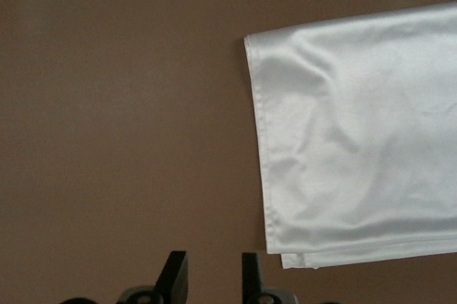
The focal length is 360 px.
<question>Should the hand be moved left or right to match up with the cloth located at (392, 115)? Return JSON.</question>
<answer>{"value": "right"}</answer>
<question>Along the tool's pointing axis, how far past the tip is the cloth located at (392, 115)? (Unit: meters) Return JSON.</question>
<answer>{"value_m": 0.351}</answer>
